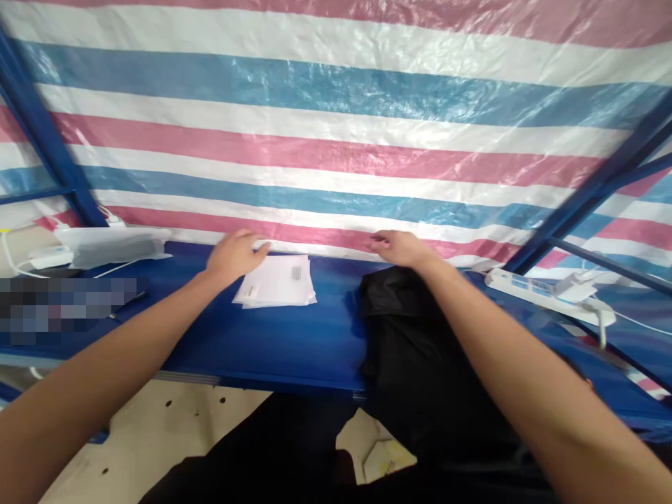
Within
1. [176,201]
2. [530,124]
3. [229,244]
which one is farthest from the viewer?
[176,201]

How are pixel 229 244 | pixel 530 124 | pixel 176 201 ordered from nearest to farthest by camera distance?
pixel 229 244
pixel 530 124
pixel 176 201

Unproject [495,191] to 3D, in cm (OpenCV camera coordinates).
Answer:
(33.3, -17.0, 49.8)

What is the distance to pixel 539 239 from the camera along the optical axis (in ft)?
1.957

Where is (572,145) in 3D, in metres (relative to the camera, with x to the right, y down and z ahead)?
(0.436, -0.263, 0.454)

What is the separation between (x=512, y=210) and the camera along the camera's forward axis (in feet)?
1.877

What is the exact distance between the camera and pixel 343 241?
2.047 ft

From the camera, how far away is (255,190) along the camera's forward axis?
515mm

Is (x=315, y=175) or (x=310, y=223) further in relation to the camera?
(x=310, y=223)

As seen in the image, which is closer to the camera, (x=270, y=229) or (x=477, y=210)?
(x=477, y=210)

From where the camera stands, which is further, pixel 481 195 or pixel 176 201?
pixel 176 201

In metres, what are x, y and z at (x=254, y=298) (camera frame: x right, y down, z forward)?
(-0.156, 0.117, 0.407)

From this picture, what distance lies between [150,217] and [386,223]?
26.52 inches

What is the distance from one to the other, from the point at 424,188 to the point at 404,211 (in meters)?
0.079

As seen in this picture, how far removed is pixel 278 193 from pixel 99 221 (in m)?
0.446

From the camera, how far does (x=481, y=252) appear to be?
663 millimetres

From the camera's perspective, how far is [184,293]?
1.011 feet

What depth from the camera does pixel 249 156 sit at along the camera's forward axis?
44.9cm

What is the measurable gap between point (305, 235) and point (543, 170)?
53.5cm

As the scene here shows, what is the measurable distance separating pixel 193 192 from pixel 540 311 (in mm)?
937

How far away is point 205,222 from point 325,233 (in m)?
0.345

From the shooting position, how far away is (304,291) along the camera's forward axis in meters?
0.446

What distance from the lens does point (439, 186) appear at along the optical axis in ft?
1.712
